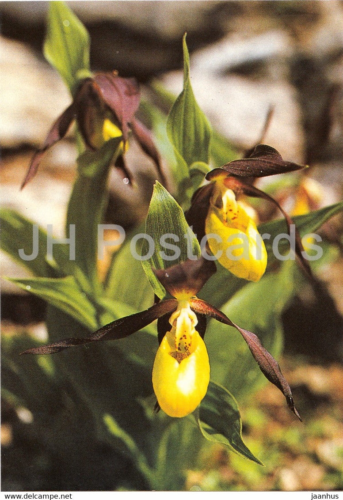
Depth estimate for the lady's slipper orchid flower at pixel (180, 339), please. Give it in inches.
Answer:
Approximately 7.4 in.
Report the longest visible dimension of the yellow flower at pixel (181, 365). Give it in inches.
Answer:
Approximately 1.4 in.
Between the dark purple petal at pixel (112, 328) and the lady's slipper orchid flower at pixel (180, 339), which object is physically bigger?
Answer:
The lady's slipper orchid flower.
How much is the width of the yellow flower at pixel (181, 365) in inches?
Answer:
Approximately 0.7 in.
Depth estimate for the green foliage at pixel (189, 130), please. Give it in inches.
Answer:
Approximately 8.3 in.
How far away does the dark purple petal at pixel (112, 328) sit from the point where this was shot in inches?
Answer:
Approximately 7.3 in.
